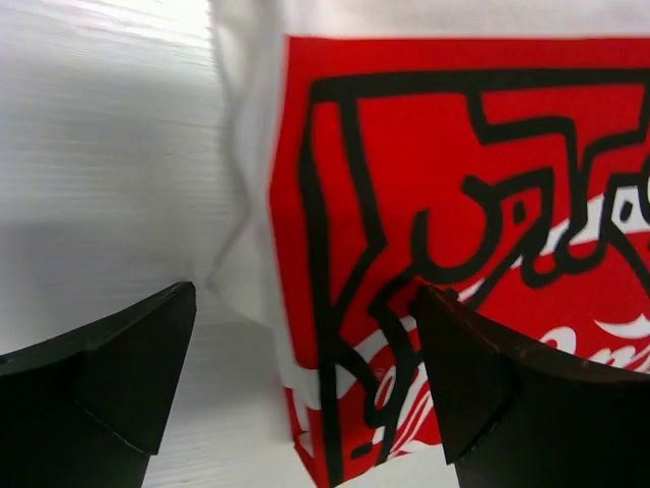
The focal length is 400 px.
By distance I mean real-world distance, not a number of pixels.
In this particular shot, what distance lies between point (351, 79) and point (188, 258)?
0.084 meters

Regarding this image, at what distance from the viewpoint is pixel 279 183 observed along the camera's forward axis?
123 millimetres

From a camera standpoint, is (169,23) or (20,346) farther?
(20,346)

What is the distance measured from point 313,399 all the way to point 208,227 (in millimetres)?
73

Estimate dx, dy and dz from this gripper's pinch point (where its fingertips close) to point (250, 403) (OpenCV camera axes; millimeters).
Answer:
(-26, 55, 34)

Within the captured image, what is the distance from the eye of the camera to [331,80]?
0.120m

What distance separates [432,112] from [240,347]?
4.66 inches

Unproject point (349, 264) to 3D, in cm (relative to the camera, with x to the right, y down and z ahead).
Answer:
(1.1, 0.6, 13.4)

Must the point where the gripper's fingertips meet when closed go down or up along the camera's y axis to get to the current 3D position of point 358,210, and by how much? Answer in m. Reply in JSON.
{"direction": "up", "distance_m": 0.029}

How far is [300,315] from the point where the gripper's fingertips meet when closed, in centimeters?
1.7

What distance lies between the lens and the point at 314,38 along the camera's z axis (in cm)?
11.9

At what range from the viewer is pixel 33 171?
4.67 inches

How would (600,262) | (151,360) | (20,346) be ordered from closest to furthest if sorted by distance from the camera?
(151,360)
(20,346)
(600,262)

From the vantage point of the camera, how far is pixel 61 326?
140mm

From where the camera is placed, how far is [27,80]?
0.110 m

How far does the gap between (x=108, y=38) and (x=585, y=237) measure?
187mm

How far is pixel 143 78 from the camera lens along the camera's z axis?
11.9 centimetres

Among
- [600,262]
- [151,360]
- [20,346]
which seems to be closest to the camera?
[151,360]

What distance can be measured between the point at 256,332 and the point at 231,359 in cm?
1.6

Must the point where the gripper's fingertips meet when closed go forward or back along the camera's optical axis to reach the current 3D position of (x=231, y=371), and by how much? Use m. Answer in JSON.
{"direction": "forward", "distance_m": 0.024}

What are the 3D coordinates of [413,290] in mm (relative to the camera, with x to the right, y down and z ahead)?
(35, 16, 146)

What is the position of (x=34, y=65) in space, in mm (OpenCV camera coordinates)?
(-78, -50, 109)

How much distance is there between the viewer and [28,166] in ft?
0.386

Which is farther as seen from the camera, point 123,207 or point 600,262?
point 600,262

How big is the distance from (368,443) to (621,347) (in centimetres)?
13.2

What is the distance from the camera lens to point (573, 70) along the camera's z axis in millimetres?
148
